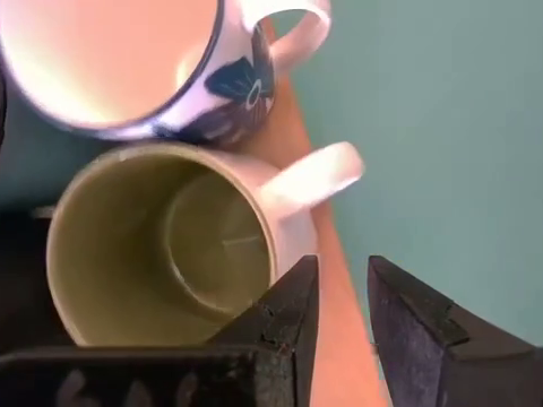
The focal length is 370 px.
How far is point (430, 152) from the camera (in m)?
0.342
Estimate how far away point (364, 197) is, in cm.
35.4
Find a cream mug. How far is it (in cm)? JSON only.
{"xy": [182, 226], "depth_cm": 20.1}
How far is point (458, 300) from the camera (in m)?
0.345
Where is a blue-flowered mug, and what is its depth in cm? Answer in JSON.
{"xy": [96, 77], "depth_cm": 12.9}
